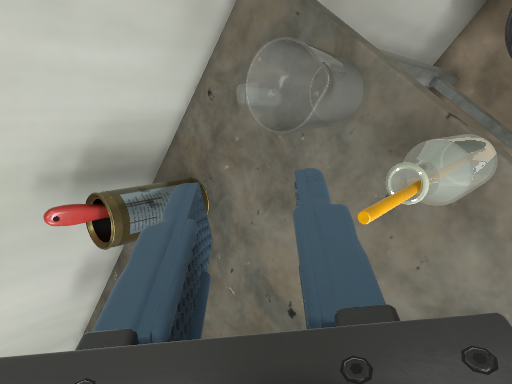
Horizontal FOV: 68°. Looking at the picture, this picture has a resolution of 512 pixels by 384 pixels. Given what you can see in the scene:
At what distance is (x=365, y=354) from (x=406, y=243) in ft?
1.289

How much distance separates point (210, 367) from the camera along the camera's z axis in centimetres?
6.1

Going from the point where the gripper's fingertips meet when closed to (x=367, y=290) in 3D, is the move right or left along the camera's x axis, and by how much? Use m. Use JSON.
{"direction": "right", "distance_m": 0.026}

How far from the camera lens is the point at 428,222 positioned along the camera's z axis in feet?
1.321

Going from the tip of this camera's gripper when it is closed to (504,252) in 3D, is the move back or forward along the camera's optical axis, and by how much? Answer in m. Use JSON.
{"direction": "forward", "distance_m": 0.208}

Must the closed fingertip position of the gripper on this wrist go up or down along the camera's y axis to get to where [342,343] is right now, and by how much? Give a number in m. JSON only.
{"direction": "down", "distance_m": 0.019}

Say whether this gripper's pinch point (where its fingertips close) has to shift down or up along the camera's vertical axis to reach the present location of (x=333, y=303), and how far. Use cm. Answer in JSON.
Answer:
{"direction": "down", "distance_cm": 1.8}

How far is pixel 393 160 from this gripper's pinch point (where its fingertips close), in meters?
0.307

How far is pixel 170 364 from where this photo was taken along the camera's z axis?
0.206 ft

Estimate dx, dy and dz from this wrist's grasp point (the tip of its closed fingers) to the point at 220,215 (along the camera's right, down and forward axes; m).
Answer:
(-0.055, 0.032, 0.460)

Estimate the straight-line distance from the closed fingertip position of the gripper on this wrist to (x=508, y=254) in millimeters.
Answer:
320

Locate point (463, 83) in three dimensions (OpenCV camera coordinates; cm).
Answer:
(62.6, -32.7, 115.2)

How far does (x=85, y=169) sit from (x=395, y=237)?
461mm

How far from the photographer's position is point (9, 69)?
0.412 metres

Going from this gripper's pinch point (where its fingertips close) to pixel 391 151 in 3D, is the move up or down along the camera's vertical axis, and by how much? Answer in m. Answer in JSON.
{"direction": "up", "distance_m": 0.050}

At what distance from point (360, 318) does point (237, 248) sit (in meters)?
0.530

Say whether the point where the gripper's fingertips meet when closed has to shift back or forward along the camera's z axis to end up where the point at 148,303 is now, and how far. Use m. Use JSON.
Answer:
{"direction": "back", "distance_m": 0.062}

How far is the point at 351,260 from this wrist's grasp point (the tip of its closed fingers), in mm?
66

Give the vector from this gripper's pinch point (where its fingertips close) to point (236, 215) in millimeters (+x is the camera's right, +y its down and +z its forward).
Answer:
(-28, 30, 436)

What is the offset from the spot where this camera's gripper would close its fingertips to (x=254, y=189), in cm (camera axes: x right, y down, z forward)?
(0.0, -0.9, 40.4)
